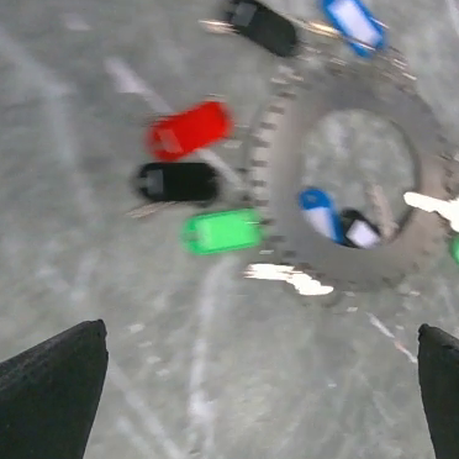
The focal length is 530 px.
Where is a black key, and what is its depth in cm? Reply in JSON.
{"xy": [180, 180], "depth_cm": 29.8}
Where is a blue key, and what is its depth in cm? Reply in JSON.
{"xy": [317, 207], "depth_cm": 32.4}
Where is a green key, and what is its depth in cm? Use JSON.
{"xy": [220, 232], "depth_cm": 30.6}
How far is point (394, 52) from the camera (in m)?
0.336
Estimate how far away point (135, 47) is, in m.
0.289
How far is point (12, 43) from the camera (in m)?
0.271
